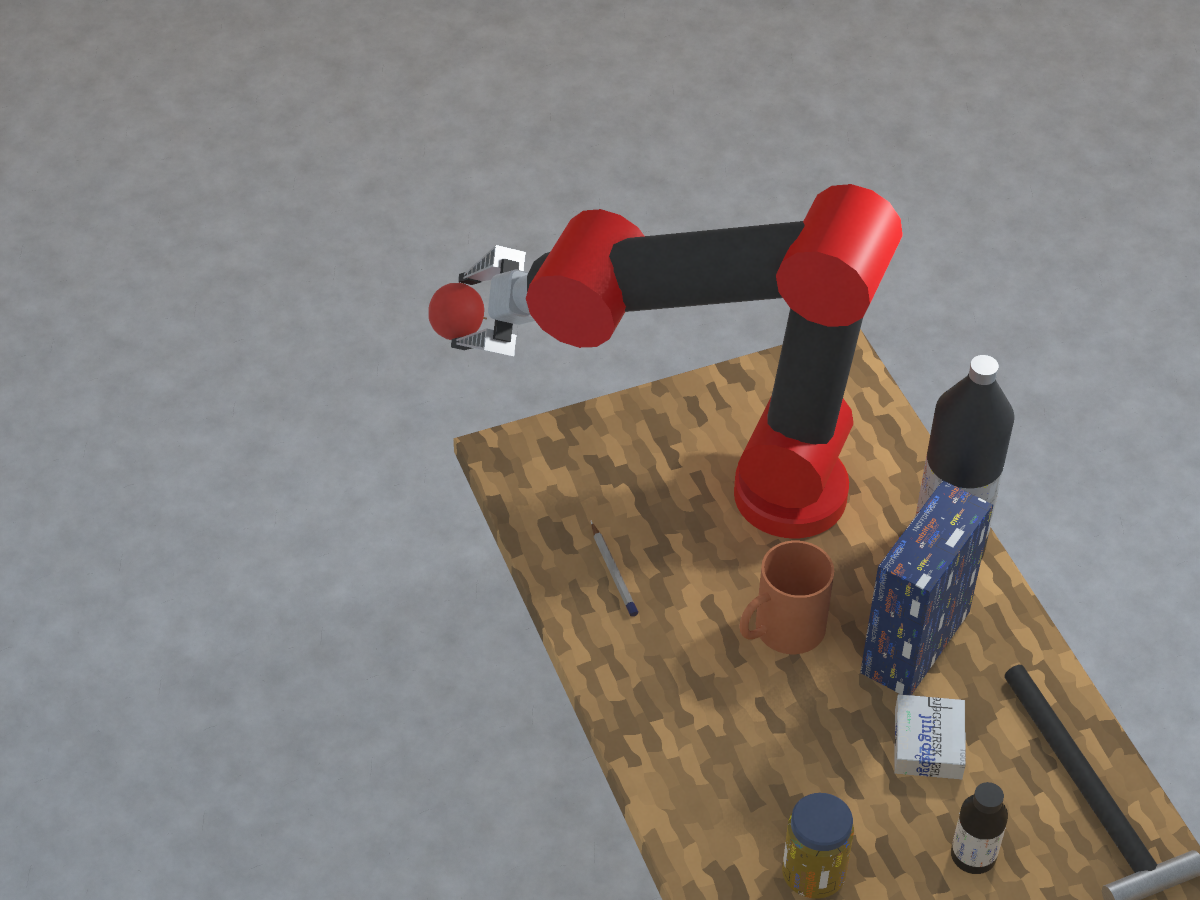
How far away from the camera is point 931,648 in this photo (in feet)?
8.110

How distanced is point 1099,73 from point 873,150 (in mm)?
552

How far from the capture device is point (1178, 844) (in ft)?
7.765

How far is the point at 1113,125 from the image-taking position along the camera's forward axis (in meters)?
4.510

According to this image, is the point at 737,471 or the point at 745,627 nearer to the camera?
the point at 745,627

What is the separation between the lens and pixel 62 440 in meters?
3.922

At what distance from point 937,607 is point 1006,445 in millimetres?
205

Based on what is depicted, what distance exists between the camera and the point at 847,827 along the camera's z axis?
2250 mm

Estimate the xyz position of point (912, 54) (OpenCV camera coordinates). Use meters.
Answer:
(0.659, -0.834, 4.655)

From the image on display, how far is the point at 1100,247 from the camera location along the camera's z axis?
4272 mm

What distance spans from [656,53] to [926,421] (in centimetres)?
113.8

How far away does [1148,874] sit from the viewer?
91.03 inches

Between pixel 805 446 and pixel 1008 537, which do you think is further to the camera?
pixel 1008 537

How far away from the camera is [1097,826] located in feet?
7.810

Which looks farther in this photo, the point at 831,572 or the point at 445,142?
the point at 445,142

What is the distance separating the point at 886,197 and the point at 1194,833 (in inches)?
58.62

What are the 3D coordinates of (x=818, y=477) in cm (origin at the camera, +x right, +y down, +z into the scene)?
(25.2, 3.2, 254.8)

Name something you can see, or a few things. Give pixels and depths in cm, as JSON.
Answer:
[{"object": "hammer", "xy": [1103, 803], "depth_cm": 237.1}]
